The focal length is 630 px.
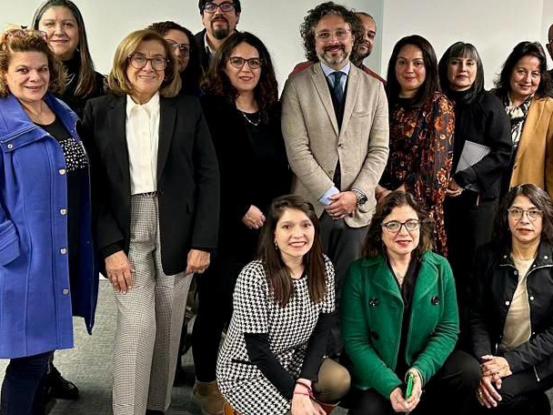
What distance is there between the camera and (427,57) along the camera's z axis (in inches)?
111

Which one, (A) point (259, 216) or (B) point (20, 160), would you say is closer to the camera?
(B) point (20, 160)

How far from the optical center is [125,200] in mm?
2183

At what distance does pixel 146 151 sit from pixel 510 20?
2.86 meters

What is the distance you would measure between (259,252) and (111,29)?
2.62 meters

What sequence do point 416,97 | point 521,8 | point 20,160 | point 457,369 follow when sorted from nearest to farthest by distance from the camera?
point 20,160, point 457,369, point 416,97, point 521,8

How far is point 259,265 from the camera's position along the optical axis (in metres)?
2.29

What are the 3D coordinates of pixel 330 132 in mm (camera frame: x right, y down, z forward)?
(230, -319, 2671)

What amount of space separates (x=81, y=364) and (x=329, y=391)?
4.48 ft

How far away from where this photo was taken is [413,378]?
2.27 metres

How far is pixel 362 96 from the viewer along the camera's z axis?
2.70 meters

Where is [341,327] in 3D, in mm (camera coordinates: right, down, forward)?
(251, 460, 2438)

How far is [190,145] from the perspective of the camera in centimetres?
228

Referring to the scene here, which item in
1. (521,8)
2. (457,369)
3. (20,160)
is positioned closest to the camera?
(20,160)

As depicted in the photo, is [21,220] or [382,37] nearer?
[21,220]

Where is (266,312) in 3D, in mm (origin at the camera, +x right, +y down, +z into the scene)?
(-36, 371, 2249)

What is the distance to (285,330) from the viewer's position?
2296 millimetres

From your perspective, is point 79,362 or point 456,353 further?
point 79,362

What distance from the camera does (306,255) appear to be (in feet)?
7.68

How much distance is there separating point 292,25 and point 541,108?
1.95m

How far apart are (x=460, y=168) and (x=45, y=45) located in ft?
6.24

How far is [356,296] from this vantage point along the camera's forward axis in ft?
7.88

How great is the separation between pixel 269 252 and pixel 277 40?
248cm
